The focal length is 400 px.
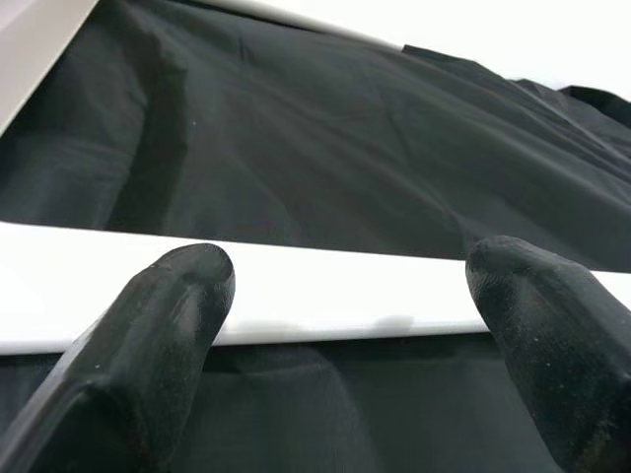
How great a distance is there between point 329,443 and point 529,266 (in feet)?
0.321

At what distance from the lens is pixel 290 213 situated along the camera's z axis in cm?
22.4

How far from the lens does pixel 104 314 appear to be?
2.60 inches

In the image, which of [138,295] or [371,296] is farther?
[371,296]

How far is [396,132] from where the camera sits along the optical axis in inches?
13.28

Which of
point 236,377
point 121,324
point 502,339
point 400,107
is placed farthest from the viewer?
point 400,107

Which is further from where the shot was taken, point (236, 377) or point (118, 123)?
point (118, 123)

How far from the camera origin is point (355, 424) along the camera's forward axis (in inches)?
5.76

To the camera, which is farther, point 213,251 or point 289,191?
point 289,191

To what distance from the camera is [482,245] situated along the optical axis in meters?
0.097

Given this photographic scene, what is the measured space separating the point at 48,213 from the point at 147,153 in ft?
0.211

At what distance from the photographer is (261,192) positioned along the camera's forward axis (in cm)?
22.9

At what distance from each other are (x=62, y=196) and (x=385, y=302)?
147 mm

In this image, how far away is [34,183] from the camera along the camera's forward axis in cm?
17.5

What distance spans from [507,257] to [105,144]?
0.678 ft

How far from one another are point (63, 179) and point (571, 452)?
20.8cm

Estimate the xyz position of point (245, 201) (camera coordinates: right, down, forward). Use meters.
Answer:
(-0.040, -0.019, 0.217)

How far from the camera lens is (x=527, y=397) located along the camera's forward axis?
3.08 inches

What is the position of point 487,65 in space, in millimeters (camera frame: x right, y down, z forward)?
(278, -283, 657)

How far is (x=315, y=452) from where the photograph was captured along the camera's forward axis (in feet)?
0.443

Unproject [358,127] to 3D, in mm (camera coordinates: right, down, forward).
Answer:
(32, -88, 323)

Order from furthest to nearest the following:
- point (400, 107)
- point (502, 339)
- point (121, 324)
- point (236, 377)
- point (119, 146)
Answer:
point (400, 107), point (119, 146), point (236, 377), point (502, 339), point (121, 324)

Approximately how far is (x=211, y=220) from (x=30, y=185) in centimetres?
7.9
